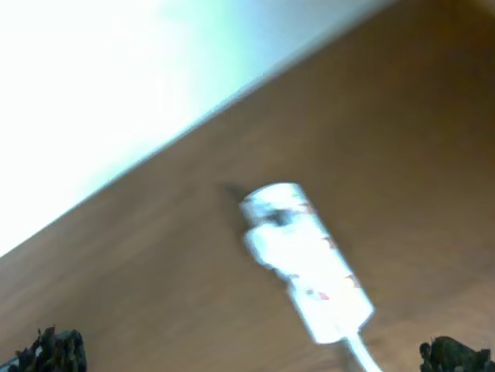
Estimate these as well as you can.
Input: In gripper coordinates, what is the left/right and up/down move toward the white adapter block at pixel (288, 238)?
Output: right 3.1 cm, then down 14.0 cm
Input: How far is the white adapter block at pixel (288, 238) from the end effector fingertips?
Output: ~34.8 cm
